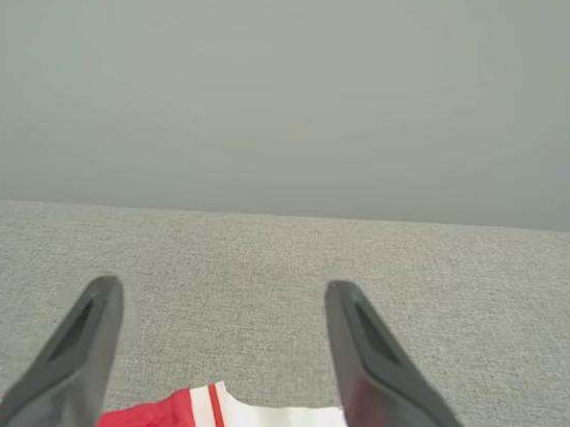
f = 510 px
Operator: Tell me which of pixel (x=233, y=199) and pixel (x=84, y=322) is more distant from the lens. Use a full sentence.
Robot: Of pixel (x=233, y=199) and pixel (x=84, y=322), the one farther from the camera is pixel (x=233, y=199).
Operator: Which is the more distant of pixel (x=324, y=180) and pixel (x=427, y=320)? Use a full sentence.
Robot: Checking pixel (x=324, y=180) against pixel (x=427, y=320), the farther from the camera turns out to be pixel (x=324, y=180).
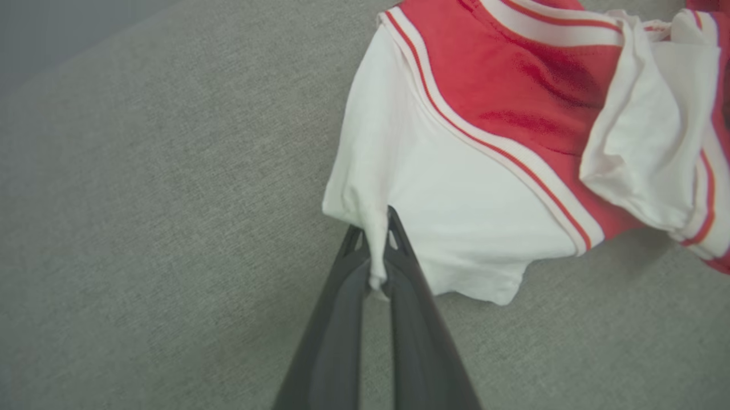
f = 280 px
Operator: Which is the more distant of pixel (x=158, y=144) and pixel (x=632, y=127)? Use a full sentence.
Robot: Checking pixel (x=158, y=144) against pixel (x=632, y=127), the farther from the camera turns out to be pixel (x=158, y=144).
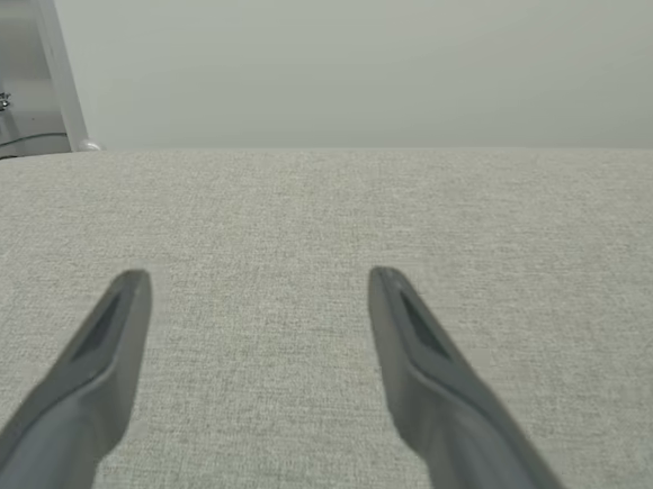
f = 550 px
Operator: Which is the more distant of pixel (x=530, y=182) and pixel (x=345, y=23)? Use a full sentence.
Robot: Checking pixel (x=530, y=182) against pixel (x=345, y=23), the farther from the camera turns out to be pixel (x=345, y=23).
